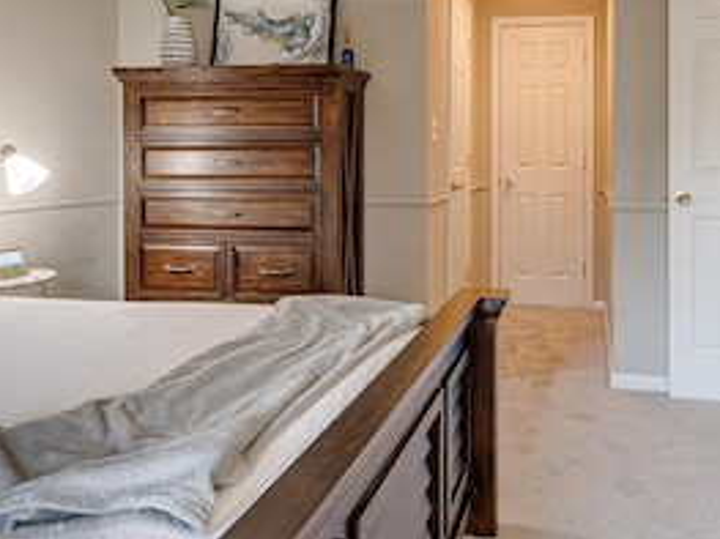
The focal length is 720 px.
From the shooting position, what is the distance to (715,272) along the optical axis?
3.39 m

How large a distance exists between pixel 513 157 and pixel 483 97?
54 cm

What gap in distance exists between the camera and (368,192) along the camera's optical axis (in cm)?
396

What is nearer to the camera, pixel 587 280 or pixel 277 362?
pixel 277 362

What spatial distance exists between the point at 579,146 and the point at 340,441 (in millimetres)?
4741

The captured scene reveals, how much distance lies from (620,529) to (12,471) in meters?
1.91

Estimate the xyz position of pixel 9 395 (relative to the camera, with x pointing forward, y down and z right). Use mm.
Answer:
(1547, 231, -676)

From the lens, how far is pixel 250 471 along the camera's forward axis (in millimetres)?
1151

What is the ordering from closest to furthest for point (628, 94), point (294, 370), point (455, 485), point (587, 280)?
point (294, 370), point (455, 485), point (628, 94), point (587, 280)

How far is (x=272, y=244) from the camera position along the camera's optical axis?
3.62m

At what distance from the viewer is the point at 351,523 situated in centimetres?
123

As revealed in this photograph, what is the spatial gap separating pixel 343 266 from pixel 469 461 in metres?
1.47

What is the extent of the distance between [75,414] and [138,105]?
107 inches

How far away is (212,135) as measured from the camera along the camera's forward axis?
361cm

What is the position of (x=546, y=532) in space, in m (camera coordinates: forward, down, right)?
(2.37, 0.81, 0.60)

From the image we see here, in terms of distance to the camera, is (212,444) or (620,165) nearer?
(212,444)

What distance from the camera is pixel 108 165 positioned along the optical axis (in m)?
4.21

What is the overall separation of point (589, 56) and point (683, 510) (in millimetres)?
3841

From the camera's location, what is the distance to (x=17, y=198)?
3.55 m

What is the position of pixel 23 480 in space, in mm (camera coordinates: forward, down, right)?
(1072, 270, -442)

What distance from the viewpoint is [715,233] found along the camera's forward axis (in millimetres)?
3363

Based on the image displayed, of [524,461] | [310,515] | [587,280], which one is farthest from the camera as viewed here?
[587,280]
